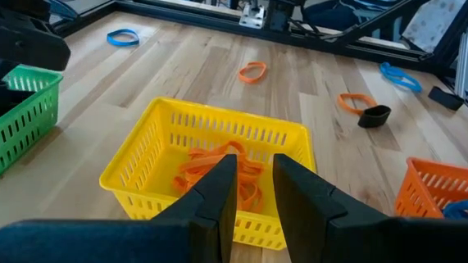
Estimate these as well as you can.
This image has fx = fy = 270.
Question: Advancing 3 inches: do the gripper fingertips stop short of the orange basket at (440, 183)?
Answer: Yes.

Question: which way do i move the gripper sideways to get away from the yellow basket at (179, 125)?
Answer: Right.

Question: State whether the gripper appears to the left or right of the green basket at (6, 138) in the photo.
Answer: Right.

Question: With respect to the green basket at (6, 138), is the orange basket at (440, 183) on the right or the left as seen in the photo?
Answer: Right.

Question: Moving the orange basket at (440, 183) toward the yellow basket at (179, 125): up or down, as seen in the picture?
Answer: Up.

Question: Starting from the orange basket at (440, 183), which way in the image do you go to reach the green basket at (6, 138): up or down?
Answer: Up.

